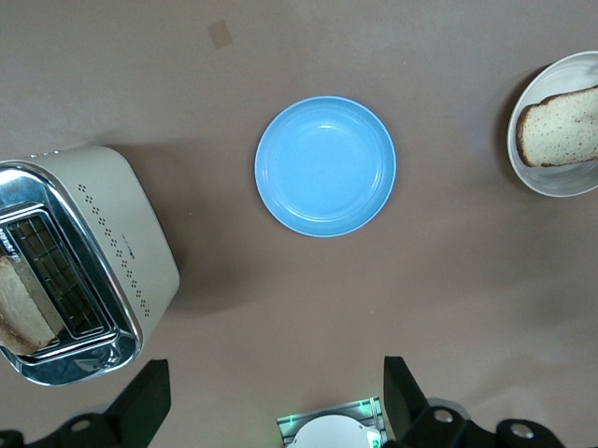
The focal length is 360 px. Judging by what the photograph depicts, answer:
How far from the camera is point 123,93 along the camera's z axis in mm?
484

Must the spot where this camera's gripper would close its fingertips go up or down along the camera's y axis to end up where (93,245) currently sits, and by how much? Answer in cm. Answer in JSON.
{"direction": "up", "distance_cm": 4.5}

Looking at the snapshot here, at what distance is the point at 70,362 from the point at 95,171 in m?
0.218

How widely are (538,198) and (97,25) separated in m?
0.674

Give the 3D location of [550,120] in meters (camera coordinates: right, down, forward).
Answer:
(0.353, -0.152, 0.509)

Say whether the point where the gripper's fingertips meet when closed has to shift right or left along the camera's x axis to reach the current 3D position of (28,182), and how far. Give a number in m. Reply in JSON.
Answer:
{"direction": "left", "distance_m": 0.247}

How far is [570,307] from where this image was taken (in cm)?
62.6

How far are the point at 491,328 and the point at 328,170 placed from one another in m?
0.407

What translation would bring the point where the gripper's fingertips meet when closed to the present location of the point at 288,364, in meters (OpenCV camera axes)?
(-0.014, 0.178, 0.472)

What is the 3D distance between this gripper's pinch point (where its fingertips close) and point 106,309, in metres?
0.300

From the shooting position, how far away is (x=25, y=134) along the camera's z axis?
1.621 feet

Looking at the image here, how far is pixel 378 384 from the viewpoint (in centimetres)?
65.9

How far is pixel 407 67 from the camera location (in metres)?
0.493

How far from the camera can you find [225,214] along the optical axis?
544 millimetres

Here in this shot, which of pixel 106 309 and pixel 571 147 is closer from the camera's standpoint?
pixel 106 309

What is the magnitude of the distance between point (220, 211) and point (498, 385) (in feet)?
1.966

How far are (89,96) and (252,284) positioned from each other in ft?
1.158

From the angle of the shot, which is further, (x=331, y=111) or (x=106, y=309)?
(x=331, y=111)

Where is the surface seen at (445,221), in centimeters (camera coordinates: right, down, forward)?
(22.4, -1.0, 56.6)

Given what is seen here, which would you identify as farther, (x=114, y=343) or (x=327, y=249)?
(x=327, y=249)

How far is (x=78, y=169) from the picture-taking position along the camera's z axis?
389 mm

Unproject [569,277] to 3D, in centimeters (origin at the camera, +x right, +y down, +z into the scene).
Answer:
(45.3, 8.4, 60.8)

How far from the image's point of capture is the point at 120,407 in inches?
4.51

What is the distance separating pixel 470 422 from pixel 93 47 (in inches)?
22.17

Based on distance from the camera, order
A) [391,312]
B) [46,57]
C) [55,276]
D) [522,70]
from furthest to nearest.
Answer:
[391,312] > [522,70] > [46,57] > [55,276]

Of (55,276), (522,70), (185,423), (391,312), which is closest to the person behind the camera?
(55,276)

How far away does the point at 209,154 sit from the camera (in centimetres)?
51.5
